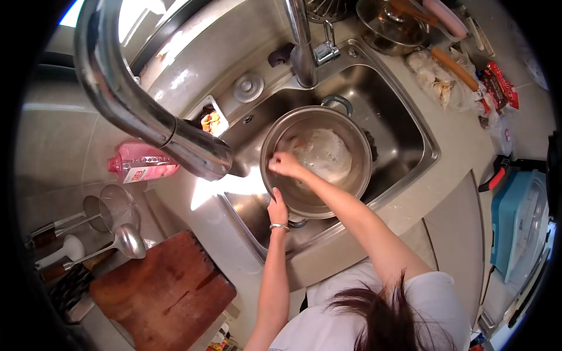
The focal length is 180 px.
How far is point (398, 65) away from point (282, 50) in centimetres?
31.4

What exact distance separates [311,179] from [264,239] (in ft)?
0.802

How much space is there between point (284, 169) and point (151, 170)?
35.7 cm

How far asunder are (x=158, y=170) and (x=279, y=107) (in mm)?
413

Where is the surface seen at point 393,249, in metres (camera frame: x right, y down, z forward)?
(0.165, 0.113, 0.230)

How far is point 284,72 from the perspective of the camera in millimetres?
403

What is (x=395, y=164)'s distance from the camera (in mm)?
532

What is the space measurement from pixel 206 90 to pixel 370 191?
57.1 centimetres

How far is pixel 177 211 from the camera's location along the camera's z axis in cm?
51.0

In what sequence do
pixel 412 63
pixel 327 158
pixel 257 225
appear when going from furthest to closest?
pixel 327 158, pixel 257 225, pixel 412 63

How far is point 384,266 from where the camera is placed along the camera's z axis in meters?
0.225

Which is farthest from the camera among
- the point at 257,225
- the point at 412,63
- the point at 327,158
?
the point at 327,158

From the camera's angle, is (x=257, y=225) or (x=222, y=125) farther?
(x=257, y=225)

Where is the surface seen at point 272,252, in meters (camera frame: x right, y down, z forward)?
(-0.039, 0.190, 0.420)

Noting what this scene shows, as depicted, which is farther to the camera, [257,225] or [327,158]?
[327,158]

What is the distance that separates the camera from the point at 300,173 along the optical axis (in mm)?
439

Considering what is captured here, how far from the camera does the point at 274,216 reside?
47.7 cm

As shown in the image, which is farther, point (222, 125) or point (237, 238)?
point (237, 238)

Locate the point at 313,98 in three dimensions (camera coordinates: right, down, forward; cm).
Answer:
(7.6, -23.8, 50.9)

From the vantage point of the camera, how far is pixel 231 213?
48.6cm

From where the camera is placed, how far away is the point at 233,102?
1.418 ft

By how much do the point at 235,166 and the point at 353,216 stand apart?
45.5 cm

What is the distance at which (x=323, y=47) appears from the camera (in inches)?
12.30
